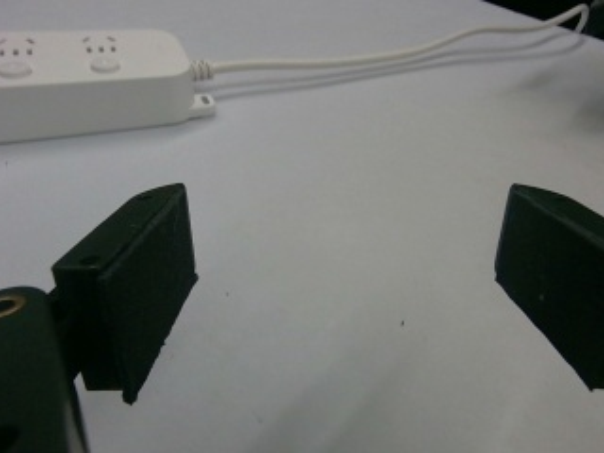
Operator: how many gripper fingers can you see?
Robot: there are two gripper fingers in view.
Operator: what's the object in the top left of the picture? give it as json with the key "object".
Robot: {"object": "power strip"}
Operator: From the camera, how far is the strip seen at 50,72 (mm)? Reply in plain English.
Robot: The strip seen at 50,72 appears at a camera distance of 214 millimeters.
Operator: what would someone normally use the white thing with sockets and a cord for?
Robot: it's used to plug several electrical devices into one wall outlet.
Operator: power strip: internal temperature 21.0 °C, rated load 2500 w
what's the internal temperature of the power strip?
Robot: 21.0 °c
